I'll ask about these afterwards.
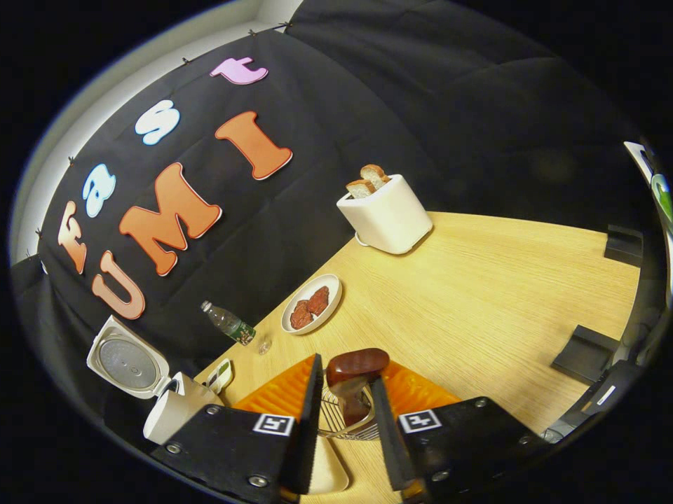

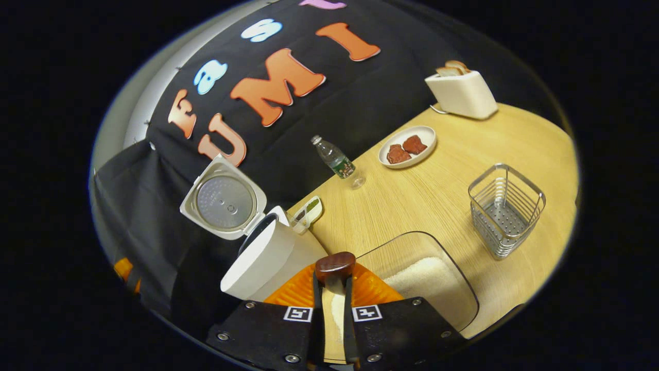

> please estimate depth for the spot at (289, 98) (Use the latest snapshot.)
The camera is 23.1 inches from the spot at (289, 98).
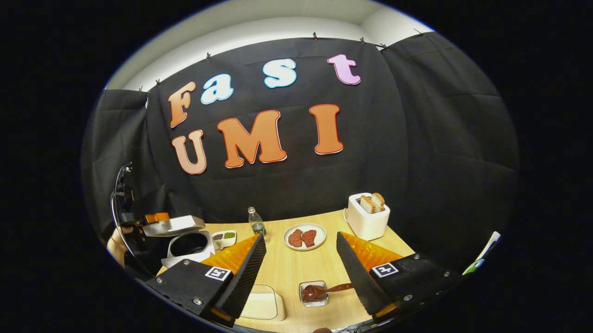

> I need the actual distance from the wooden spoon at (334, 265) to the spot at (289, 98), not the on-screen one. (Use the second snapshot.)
Roughly 28.2 inches in a straight line.
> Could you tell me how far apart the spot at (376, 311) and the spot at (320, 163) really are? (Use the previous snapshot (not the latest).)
Just about 29.8 inches.
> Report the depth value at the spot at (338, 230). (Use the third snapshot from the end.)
I'd estimate 31.8 inches.
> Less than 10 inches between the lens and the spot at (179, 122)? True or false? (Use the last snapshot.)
False.
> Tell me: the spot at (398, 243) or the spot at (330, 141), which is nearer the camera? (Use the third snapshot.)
The spot at (398, 243) is in front.
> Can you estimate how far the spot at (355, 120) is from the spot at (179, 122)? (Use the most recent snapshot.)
~43.9 inches
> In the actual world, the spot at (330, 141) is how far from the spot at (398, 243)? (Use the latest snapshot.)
Looks like 26.2 inches.
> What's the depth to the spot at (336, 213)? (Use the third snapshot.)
Around 31.2 inches.
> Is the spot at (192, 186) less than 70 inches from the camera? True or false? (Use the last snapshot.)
True.
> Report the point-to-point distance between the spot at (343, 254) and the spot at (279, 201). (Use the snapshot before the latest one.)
roughly 34.2 inches
